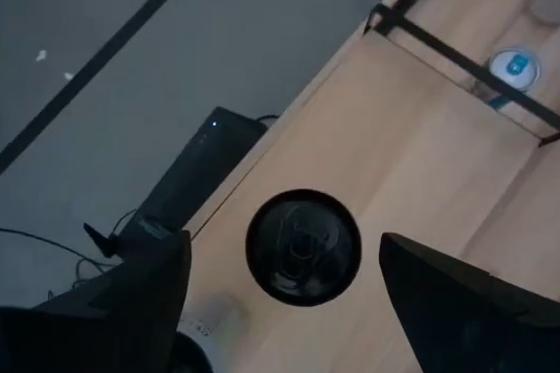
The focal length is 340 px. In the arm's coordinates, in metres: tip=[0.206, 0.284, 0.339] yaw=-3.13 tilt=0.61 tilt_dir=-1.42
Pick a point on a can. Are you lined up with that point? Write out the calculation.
Can: at (514, 64)
Going straight down, the gripper lands at: (298, 269)
Offset right in the picture ≈ 0.227 m
Offset up in the picture ≈ 0.204 m
Picture right, in the arm's axes = (cos(yaw), sin(yaw)) = (cos(-3.13), sin(-3.13)) = (-1.000, -0.012)
Picture up, in the arm's axes = (-sin(yaw), cos(yaw)) = (0.012, -1.000)
Move = offset right × picture right + offset up × picture up = 0.227 × (-1.000, -0.012) + 0.204 × (0.012, -1.000) = (-0.225, -0.207) m
New position = tip + move = (0.206, 0.284) + (-0.225, -0.207) = (-0.019, 0.077) m
Length of the move = √((-0.225)² + (-0.207)²) = 0.306 m
Lined up (within 0.02 m)? 0.306 ≥ 0.02, so no
